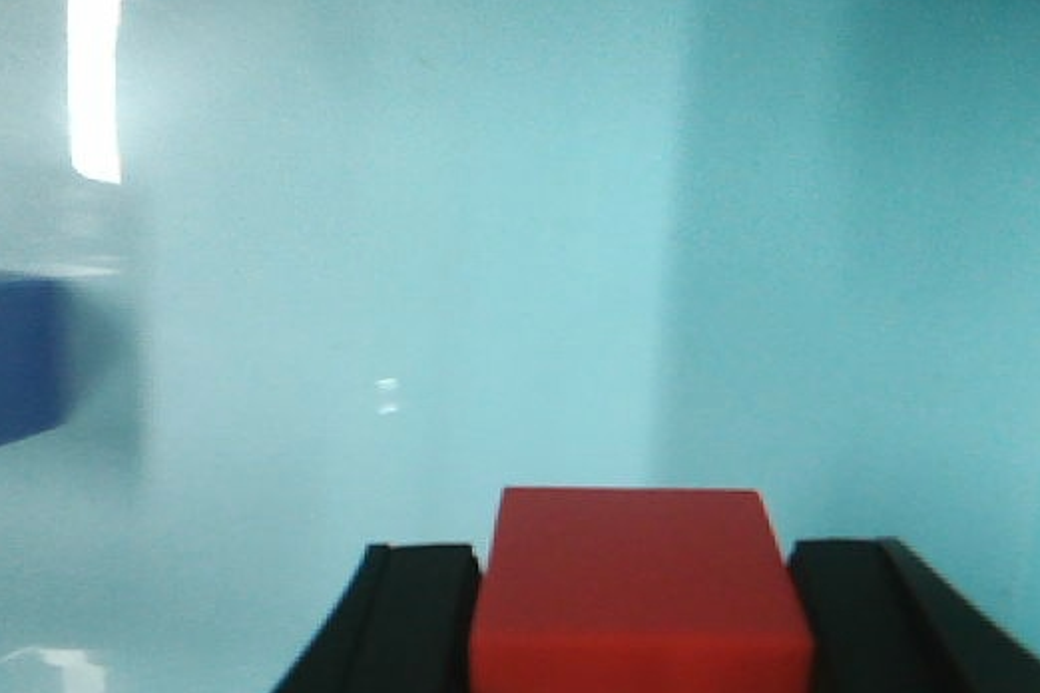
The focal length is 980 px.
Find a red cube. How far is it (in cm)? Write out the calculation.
Location: (640, 640)
Edge pixels: (471, 671), (807, 671)
Size in pixels = 807 - 471 = 336 px
True size: about 3.2 cm
Depth = focal length * true size / size in pixels = 980 * 3.2 / 336 = 9.3 cm
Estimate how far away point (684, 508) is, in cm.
11.9
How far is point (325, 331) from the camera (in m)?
0.223
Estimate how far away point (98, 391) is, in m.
0.225
